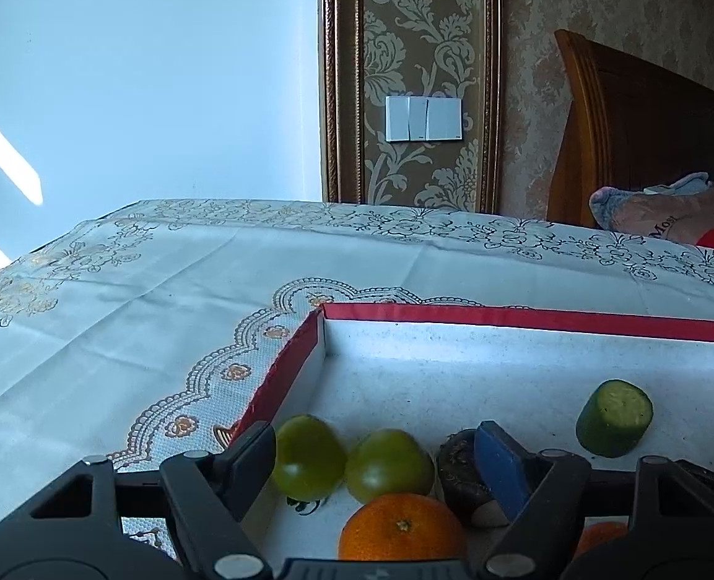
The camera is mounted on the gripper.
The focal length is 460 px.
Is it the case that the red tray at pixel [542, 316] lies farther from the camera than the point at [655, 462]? Yes.
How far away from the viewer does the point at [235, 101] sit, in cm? 77.1
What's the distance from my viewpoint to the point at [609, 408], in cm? 18.2
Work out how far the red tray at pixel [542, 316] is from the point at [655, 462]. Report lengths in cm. 17.5
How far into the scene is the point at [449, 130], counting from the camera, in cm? 90.9
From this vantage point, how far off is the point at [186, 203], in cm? 65.8
